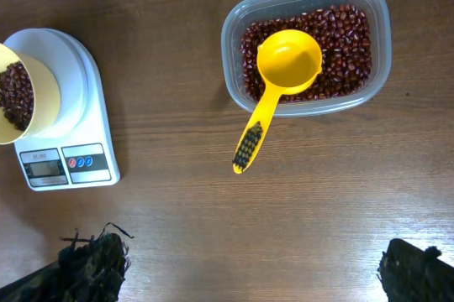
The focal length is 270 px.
shift to point the jaws at the container near 243,15 (cm; use signs: + is right and down) = [-1, -8]
the container near 243,15 along-axis offset from the jaw tips (cm) = 23
the yellow scoop near 289,54 left/right of gripper = right
Fingers up or down in cam image for the bean-filled bowl near 347,23 = up
